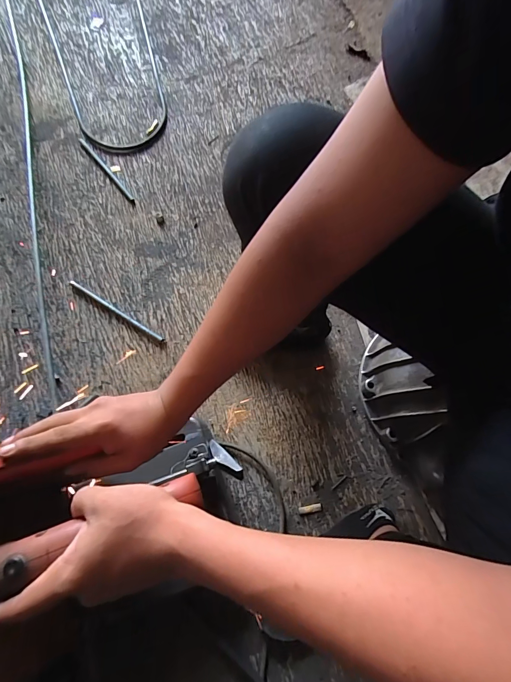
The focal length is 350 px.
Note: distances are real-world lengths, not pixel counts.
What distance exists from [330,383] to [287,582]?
0.520 m

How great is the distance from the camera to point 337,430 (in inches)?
26.85

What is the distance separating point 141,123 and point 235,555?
40.88 inches

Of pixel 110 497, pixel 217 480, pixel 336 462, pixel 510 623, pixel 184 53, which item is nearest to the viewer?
pixel 510 623

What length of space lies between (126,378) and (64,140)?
67.3 cm

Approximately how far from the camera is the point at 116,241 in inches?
32.06

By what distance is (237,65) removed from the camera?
3.289 feet

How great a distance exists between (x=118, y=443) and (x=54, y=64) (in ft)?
4.015

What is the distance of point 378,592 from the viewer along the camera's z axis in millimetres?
193

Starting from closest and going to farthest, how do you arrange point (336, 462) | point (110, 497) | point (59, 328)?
point (110, 497) → point (336, 462) → point (59, 328)

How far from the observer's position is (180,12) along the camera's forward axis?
1082 mm

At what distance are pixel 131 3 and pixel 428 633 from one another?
161.2 cm

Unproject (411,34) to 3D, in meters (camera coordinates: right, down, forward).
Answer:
(0.082, -0.161, 0.183)

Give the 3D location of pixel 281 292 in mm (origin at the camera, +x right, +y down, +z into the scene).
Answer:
(21, -39, 284)

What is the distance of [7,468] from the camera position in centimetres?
29.0

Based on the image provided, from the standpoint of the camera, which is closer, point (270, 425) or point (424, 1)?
point (424, 1)

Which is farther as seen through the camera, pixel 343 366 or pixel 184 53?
pixel 184 53

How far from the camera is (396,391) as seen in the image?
0.607 m

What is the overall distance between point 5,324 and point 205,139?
659mm

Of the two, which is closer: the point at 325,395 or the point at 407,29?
the point at 407,29

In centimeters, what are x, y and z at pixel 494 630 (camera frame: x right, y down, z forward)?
(11.5, 13.9, 16.8)

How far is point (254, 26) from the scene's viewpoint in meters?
1.059

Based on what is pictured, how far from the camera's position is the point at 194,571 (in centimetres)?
24.4
